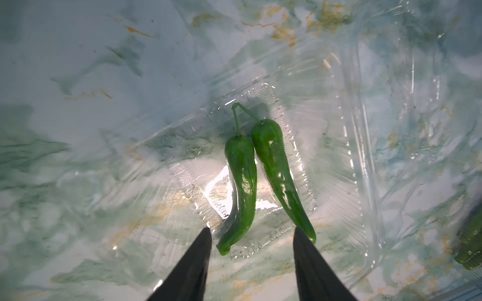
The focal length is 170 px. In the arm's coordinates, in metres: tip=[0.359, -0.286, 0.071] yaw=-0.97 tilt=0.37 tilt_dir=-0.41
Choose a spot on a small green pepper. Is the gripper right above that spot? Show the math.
Small green pepper: pixel (266, 134)
Spot straight below the gripper: (228, 187)
Offset right in the picture ≈ 0.027 m
Offset up in the picture ≈ 0.045 m
Picture right, in the arm's axes = (cos(yaw), sin(yaw)) = (cos(-0.97), sin(-0.97)) = (0.565, -0.825)
Picture up, in the arm's axes = (-sin(yaw), cos(yaw)) = (0.825, 0.565)
Move = offset right × picture right + offset up × picture up = 0.027 × (0.565, -0.825) + 0.045 × (0.825, 0.565) = (0.052, 0.003) m
Goal = tip + move = (0.359, -0.286) + (0.052, 0.003) = (0.411, -0.283) m
Length of the move = √(0.052² + 0.003²) = 0.052 m
Lined up (within 0.02 m)? 0.052 ≥ 0.02, so no
